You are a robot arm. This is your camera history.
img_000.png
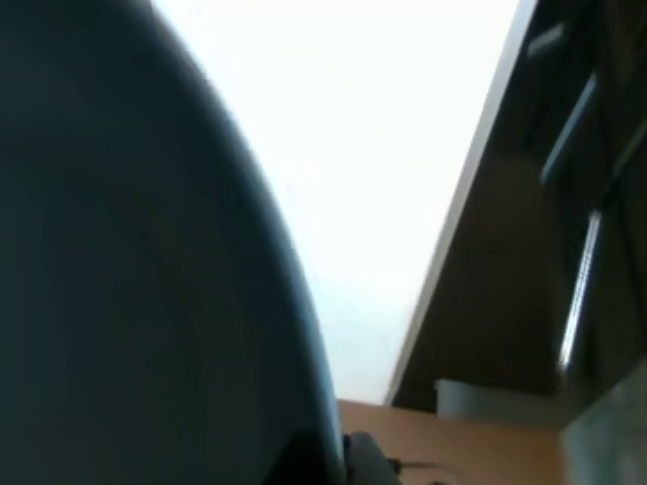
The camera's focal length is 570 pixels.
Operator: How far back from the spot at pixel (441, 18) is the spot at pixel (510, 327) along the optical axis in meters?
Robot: about 1.79 m
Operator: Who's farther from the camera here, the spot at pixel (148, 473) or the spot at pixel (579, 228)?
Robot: the spot at pixel (579, 228)
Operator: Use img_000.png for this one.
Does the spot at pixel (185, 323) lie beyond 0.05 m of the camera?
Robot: yes
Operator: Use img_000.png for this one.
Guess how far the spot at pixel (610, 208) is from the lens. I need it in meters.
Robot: about 2.09 m
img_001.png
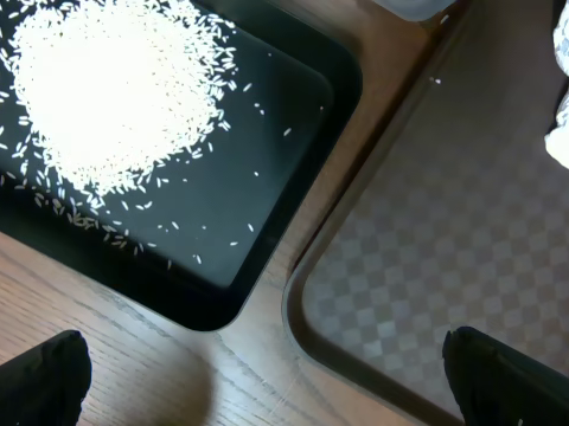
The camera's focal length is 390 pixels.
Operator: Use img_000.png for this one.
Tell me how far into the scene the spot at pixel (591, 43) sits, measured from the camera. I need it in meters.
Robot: about 1.94 m
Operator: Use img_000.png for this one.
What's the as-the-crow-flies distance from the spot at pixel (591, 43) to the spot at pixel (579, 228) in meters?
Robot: about 0.66 m
